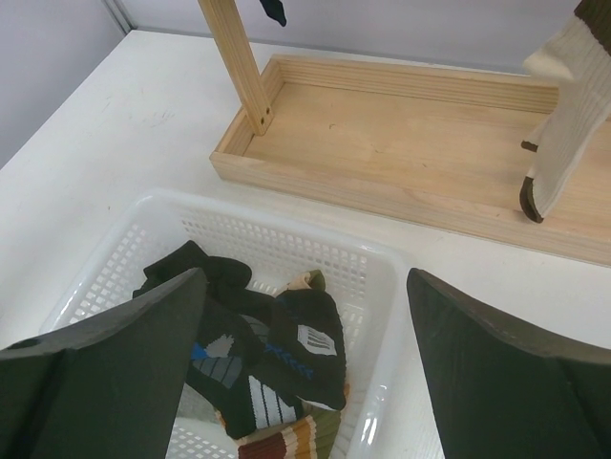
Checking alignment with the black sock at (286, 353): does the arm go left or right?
Hmm, left.
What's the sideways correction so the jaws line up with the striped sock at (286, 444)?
Around 1.7 cm to the left.
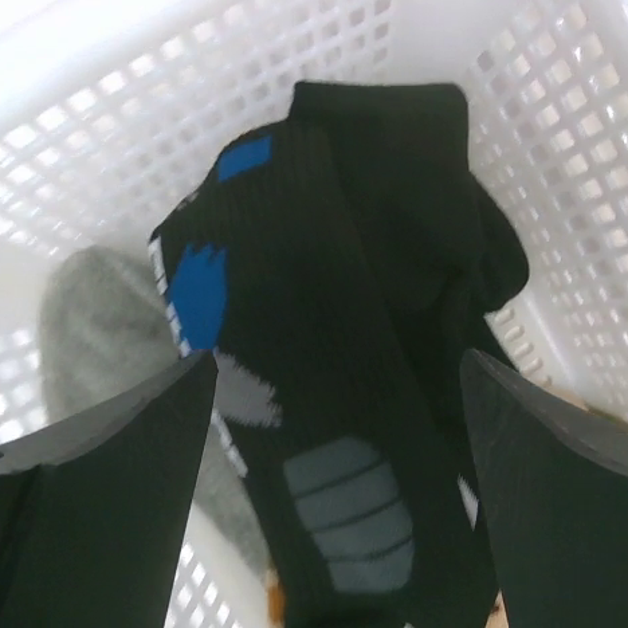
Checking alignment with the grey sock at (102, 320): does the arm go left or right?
Hmm, left.
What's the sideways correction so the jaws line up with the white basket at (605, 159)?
Around 9.5 cm to the right.
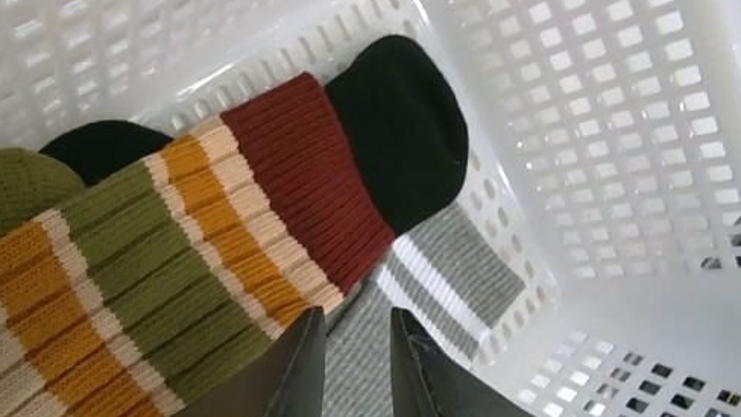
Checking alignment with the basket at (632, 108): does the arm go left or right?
Hmm, right.
